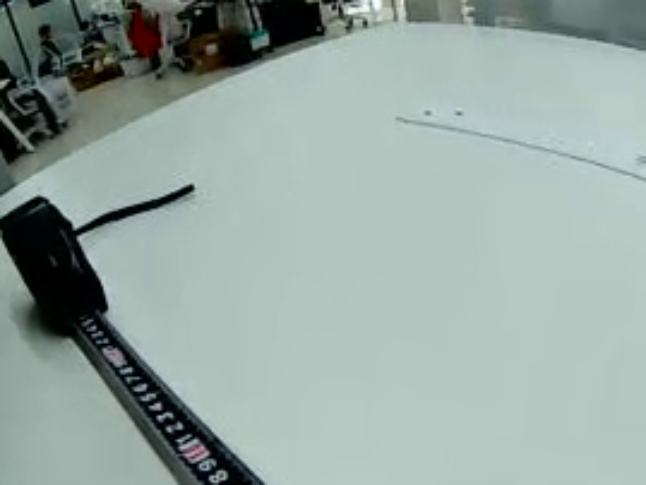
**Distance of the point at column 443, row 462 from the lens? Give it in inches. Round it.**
About 8 in.

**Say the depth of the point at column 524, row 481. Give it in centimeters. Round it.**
About 18 cm.

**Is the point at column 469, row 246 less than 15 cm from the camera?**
No.

